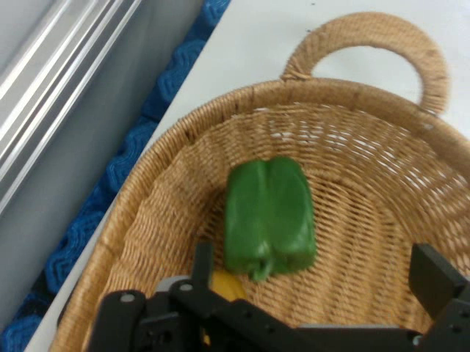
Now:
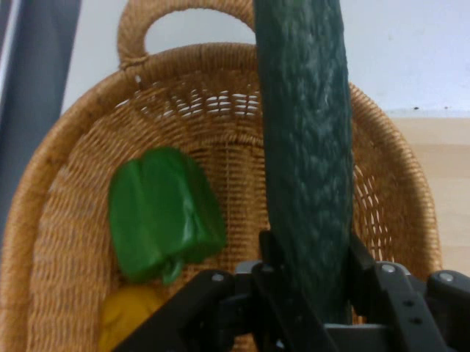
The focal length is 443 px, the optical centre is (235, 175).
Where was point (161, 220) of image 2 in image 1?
[278, 219]
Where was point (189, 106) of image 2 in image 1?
[308, 135]
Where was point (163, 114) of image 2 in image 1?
[282, 133]
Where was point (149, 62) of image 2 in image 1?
[310, 82]
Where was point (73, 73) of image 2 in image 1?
[200, 72]
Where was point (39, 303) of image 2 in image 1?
[124, 257]
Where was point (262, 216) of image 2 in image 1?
[345, 255]
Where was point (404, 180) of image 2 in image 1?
out of view
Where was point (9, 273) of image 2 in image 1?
[120, 217]
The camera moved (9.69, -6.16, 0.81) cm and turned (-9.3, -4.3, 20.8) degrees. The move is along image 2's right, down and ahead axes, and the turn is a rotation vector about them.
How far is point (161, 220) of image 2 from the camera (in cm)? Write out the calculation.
Same point in image 1: (278, 219)
Lens distortion: small
Without the rotation = (278, 219) rotated by (9.3, 4.3, -20.8) degrees = (311, 124)
Shift in x = 311 - 161 = 150 px
Pixels from centre = 311 - 235 = 76 px
Depth = (focal length × move right - pixels from centre × move ahead) / shift = (443 × 9.69 - 76 × 0.81) / 150 = (4292.67 - 61.56) / 150 = 4231.11 / 150 = 28.2 cm
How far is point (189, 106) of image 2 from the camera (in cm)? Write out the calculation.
Same point in image 1: (308, 135)
Lens distortion: small
Without the rotation = (308, 135) rotated by (9.3, 4.3, -20.8) degrees = (312, 30)
Shift in x = 312 - 189 = 123 px
Pixels from centre = 312 - 235 = 77 px
Depth = (focal length × move right - pixels from centre × move ahead) / shift = (443 × 9.69 - 77 × 0.81) / 123 = (4292.67 - 62.37) / 123 = 4230.3 / 123 = 34.4 cm
